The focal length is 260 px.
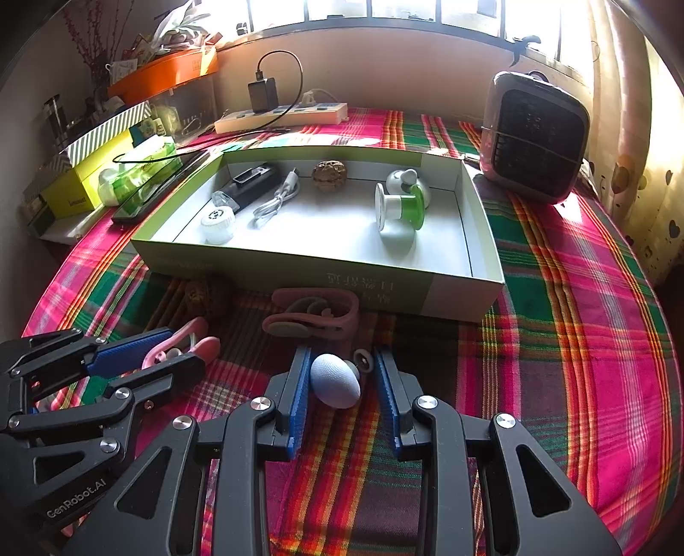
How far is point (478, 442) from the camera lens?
0.06 metres

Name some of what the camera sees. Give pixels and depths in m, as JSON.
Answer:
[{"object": "box", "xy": [299, 274], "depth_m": 0.132}]

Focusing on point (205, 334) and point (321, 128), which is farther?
point (321, 128)

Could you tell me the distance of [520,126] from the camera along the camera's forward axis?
0.17m

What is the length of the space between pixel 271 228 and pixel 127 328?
136mm

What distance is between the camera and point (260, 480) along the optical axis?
0.05 meters

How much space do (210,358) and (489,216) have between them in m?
0.24

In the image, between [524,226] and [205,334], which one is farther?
[524,226]

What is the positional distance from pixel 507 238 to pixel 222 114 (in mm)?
690

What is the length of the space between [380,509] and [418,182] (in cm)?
21.8

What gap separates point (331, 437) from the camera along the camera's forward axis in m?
0.10

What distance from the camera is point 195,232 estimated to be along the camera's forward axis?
199 mm

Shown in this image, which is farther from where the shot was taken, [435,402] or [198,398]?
[198,398]

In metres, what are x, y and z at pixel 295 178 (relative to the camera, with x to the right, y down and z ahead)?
(-0.039, -0.096, 0.216)

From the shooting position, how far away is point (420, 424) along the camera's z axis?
7.2 centimetres

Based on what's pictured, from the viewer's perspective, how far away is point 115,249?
0.677 feet

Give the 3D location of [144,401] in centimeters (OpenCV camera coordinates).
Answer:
(-8.0, 4.7, 7.9)

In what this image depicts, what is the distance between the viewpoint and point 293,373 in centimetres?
9.5
